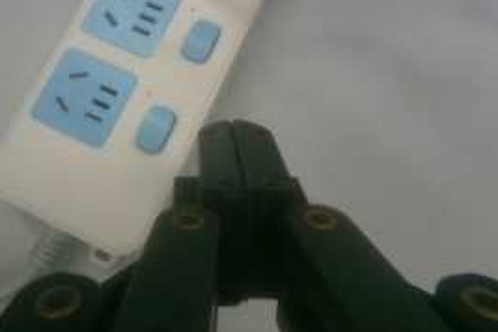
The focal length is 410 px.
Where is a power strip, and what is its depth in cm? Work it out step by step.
Location: (92, 152)
Opposite edges: (68, 31), (210, 109)
Apparent size = √((210 − 68)² + (109 − 31)²) = 162 px
True size ≈ 6.9 cm
Depth = focal length × true size ÷ apparent size = 410 × 6.9 ÷ 162 = 17.5 cm
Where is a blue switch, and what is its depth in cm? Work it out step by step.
Location: (159, 122)
Opposite edges: (145, 150), (166, 108)
Apparent size = √((166 − 145)² + (150 − 108)²) = 47 px
True size ≈ 1.9 cm
Depth = focal length × true size ÷ apparent size = 410 × 1.9 ÷ 47 = 16.6 cm
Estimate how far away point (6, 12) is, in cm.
20.6
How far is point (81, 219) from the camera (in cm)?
15.5
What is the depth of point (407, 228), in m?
0.18
